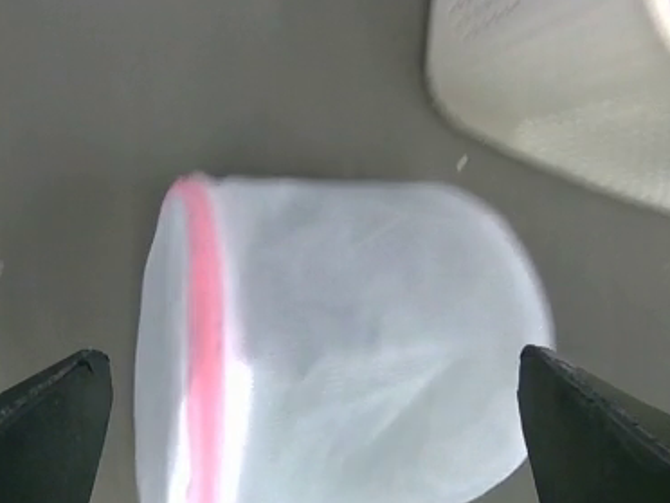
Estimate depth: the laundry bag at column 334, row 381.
About 27.0 cm.
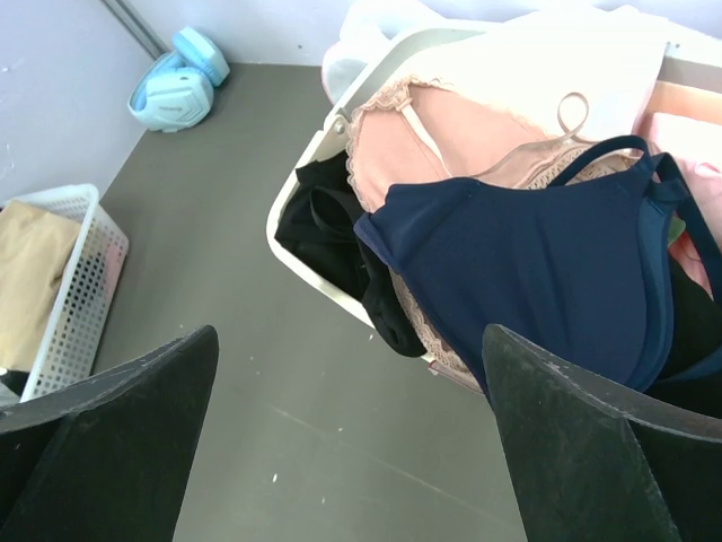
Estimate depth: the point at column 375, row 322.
About 33.3 cm.
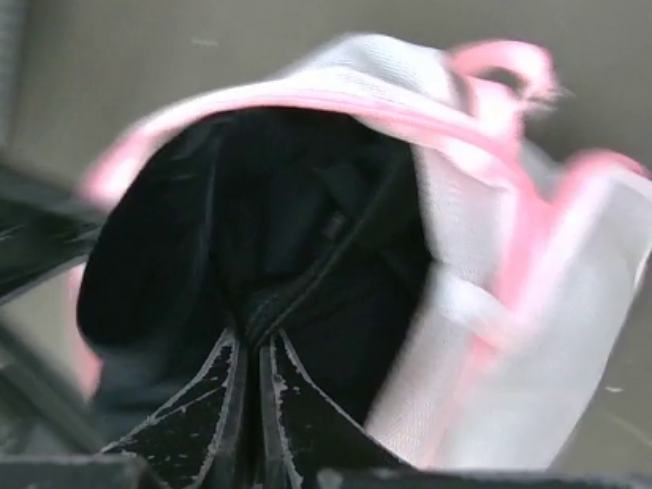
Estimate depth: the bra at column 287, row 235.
About 16.2 cm.
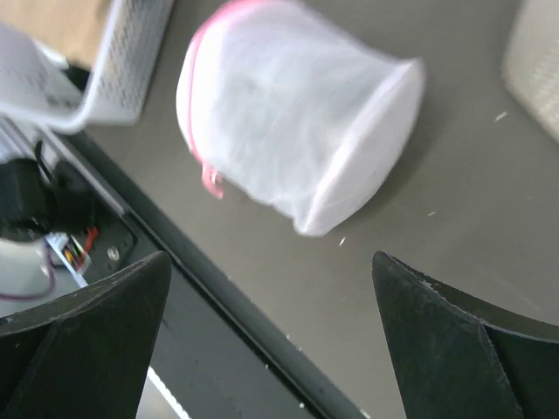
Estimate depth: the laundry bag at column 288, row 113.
About 24.2 cm.
